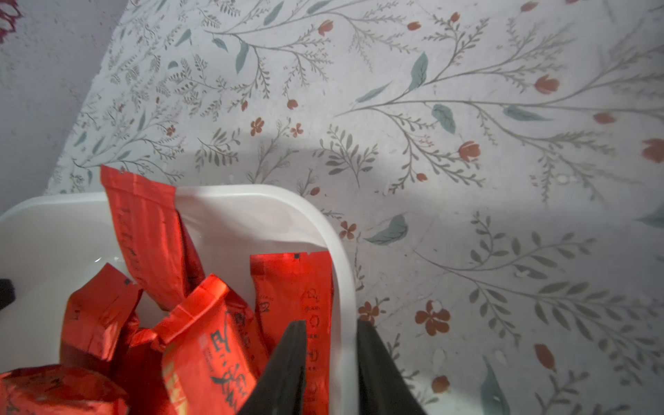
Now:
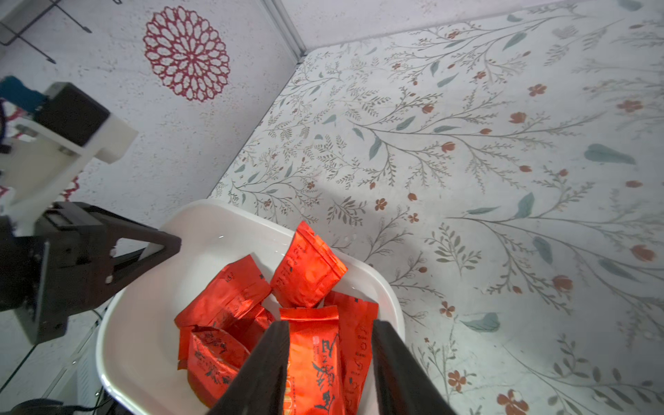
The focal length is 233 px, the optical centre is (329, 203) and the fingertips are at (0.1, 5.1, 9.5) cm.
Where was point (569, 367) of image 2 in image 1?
[487, 249]
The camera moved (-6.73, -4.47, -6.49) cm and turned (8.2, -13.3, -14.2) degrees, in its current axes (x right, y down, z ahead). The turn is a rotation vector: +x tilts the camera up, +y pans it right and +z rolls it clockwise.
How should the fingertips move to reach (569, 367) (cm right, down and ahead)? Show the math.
Same point in image 1: (487, 249)
Lens distortion: small, but non-square pixels can throw off triangulation
Depth ≈ 16.3 cm
Right of the camera ≈ 16.9 cm
Down from the camera ≈ 10.8 cm
From the fingertips = (right, down, depth) − fingertips = (16.9, 10.8, 16.3) − (0.1, 5.1, 9.5) = (16.8, 5.7, 6.8) cm
Would the fingertips close on that exact spot? no
